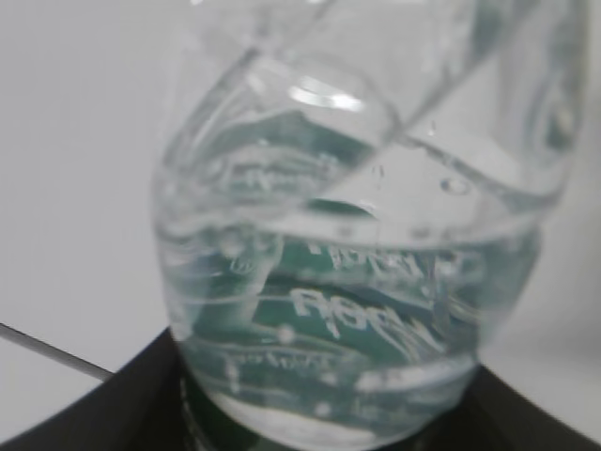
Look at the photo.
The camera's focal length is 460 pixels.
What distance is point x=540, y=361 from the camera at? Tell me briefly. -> It's about 0.201 meters away.
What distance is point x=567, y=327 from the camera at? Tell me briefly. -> It's about 0.201 meters away.
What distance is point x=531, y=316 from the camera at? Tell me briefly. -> It's about 0.215 meters away.
